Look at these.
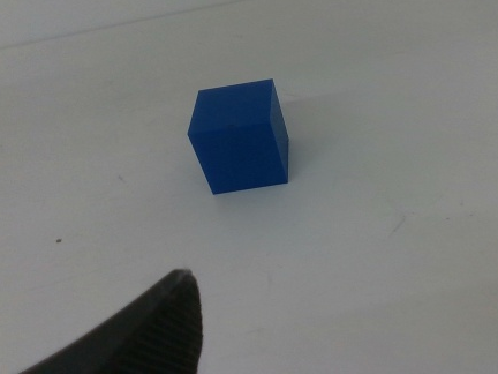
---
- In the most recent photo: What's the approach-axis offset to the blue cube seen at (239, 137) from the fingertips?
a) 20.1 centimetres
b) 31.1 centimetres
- a
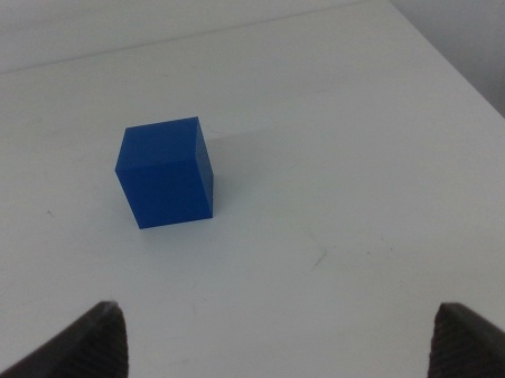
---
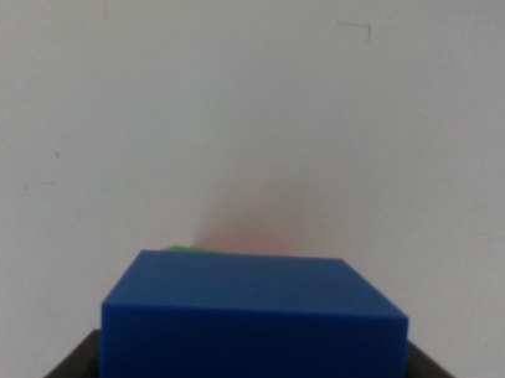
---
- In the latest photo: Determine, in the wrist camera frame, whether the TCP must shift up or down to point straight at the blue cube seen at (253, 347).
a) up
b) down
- a
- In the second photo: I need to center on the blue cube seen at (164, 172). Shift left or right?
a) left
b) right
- a
